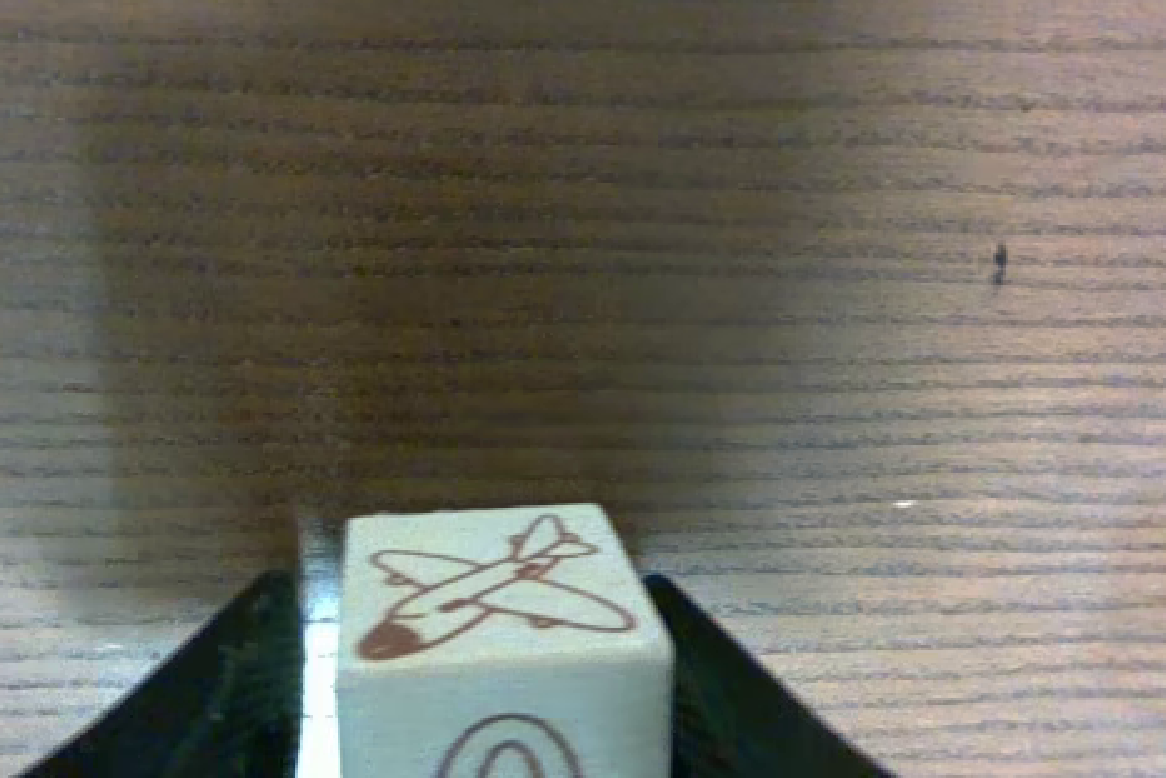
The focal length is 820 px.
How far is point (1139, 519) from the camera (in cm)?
10.7
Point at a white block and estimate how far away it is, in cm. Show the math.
Position in the image: (504, 664)
Edge pixels: (341, 641), (669, 641)
Span in the image = 669 - 341 = 328 px
True span ~ 2.9 cm
Distance = focal length * true span / span in the image = 820 * 2.9 / 328 = 7.2 cm
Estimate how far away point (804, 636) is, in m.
0.107
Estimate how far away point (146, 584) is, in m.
0.098
